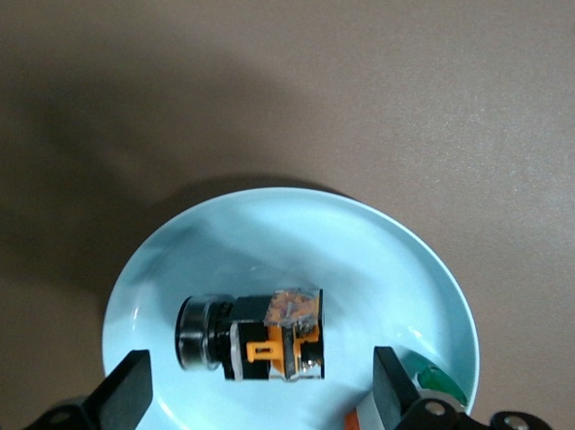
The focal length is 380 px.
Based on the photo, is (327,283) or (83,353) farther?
(83,353)

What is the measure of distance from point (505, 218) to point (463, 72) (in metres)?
0.071

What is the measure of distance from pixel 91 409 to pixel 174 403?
4.38 inches

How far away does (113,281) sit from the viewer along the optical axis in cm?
20.2

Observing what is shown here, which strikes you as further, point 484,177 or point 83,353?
point 83,353

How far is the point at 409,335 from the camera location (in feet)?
0.628

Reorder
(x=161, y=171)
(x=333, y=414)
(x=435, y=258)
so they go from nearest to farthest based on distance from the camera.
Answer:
(x=435, y=258) → (x=161, y=171) → (x=333, y=414)

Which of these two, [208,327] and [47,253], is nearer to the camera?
[208,327]

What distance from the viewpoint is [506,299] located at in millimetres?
186

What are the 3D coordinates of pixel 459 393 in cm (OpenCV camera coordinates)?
(8.3, 8.7, 18.1)

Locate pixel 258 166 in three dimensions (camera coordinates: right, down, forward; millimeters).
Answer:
(-14, -23, 180)

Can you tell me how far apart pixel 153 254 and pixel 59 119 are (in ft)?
0.263

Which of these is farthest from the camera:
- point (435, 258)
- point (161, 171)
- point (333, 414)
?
point (333, 414)

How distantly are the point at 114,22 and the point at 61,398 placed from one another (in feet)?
0.699

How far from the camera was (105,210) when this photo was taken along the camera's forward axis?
0.192 m

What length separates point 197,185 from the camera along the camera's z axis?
0.607 ft

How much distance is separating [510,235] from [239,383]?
160 mm

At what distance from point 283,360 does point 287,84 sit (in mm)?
122

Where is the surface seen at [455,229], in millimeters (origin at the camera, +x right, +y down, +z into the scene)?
(81, 7, 180)

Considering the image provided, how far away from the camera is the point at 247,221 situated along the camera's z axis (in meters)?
0.182

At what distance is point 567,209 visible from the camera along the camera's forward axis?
17.3 centimetres

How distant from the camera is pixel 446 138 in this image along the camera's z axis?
0.170 metres

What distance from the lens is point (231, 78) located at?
17.1 centimetres
